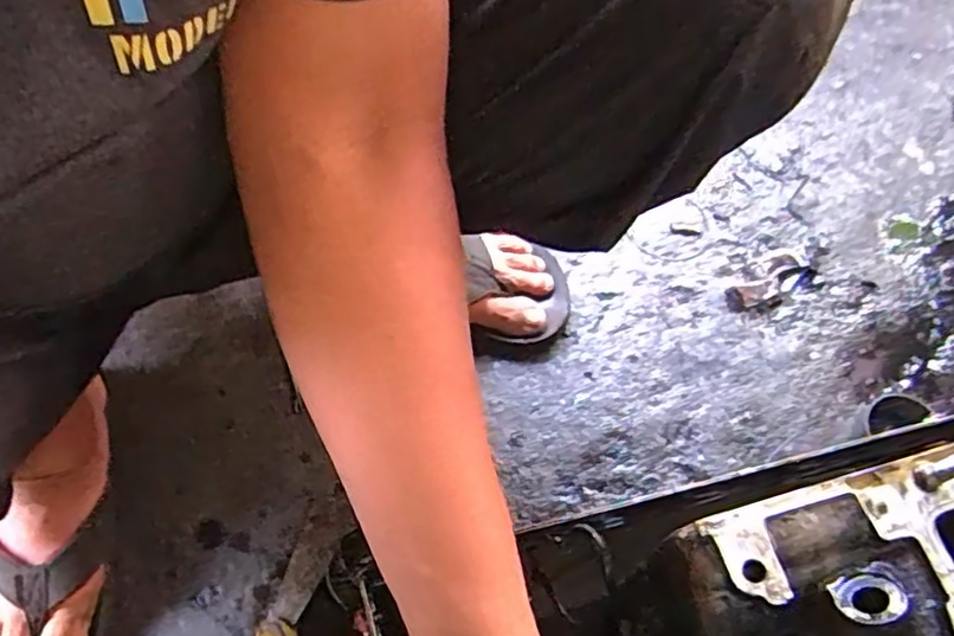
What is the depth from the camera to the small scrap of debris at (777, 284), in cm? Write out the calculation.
Edge pixels: (728, 308), (813, 264)
Real span parallel to the image plane ≈ 8.3 cm
Span in the image = √((813 - 728)² + (308 - 264)²) = 96 px
Focal length ≈ 720 px
Distance = focal length · real span / span in the image = 720 · 8.3 / 96 = 62.3 cm
